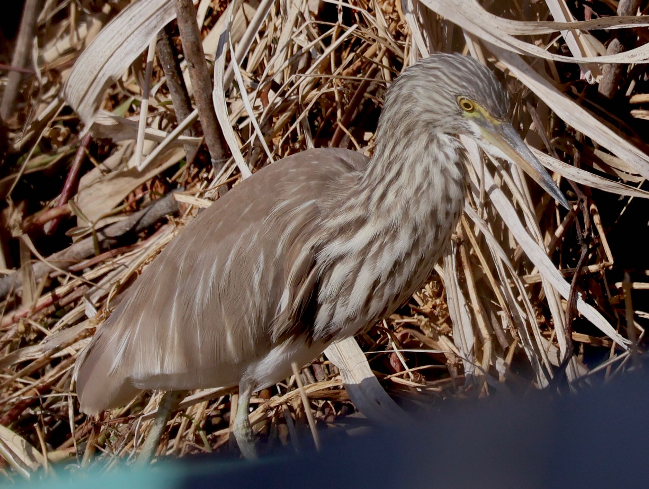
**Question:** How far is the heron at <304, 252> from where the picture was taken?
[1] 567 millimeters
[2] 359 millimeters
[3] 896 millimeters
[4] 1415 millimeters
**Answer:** 1

